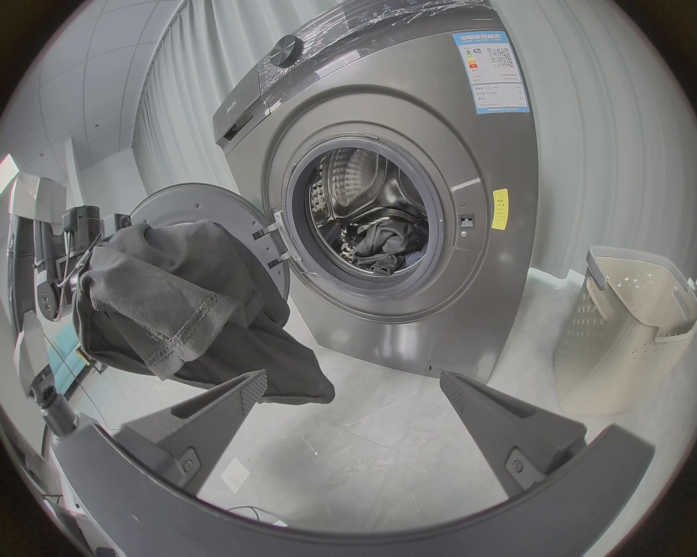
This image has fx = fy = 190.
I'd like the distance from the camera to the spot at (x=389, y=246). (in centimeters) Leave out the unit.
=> 47
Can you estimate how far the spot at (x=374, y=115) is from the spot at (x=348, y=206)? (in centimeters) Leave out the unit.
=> 43
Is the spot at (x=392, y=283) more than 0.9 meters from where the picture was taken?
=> nope
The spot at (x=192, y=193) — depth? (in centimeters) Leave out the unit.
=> 30
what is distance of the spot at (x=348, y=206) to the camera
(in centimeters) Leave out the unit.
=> 64
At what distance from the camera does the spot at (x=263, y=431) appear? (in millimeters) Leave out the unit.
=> 468
